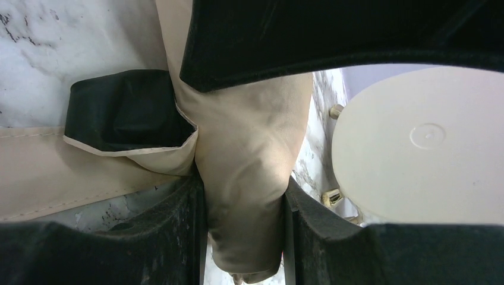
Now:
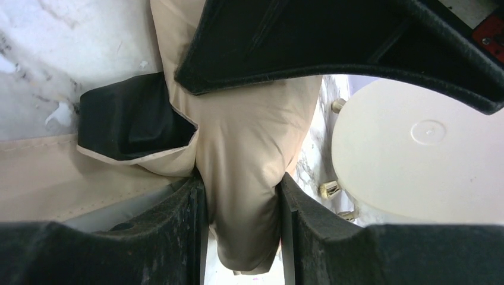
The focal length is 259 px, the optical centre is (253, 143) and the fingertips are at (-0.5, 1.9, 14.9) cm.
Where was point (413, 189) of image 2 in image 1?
[415, 194]
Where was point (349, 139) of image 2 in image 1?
[349, 143]
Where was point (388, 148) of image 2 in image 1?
[388, 153]
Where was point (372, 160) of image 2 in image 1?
[374, 166]
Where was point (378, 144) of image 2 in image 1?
[379, 149]
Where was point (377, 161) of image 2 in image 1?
[378, 166]
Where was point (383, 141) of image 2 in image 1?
[383, 145]
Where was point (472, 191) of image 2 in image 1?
[475, 195]
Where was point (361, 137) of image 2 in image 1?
[361, 142]
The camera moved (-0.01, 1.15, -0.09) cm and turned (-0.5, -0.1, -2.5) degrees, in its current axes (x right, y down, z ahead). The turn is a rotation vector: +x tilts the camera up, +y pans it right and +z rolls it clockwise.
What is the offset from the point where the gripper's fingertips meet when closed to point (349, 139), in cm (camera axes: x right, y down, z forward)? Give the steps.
Match in image 1: (349, 143)
Lens distortion: small
Corrected for the turn = (349, 143) rotated by (0.5, 0.1, 2.5) degrees = (349, 145)
Parallax in y = 145 - 139 = 6 px, too small to triangulate
Depth by eye ≈ 36.3 cm
Right of the camera = (x - centre x) · depth / focal length = (349 - 253) · 36.3 / 259 = 13.5 cm
Down from the camera = (y - centre y) · depth / focal length = (139 - 143) · 36.3 / 259 = -0.6 cm
From the fingertips = (right, down, depth) - fingertips = (13.5, -0.6, 36.3) - (-0.5, 1.9, 14.9) = (14.0, -2.5, 21.4) cm
Between the fingers? no
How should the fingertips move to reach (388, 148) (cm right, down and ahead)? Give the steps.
Match in image 1: (388, 153)
Lens distortion: small
Corrected for the turn = (388, 153) rotated by (0.5, 0.1, 2.5) degrees = (388, 157)
Parallax in y = 157 - 148 = 9 px, too small to triangulate
Depth by eye ≈ 32.9 cm
Right of the camera ≈ 17.3 cm
Down from the camera ≈ 0.6 cm
From the fingertips = (right, down, depth) - fingertips = (17.3, 0.6, 32.9) - (-0.5, 1.9, 14.9) = (17.8, -1.3, 18.0) cm
Between the fingers? no
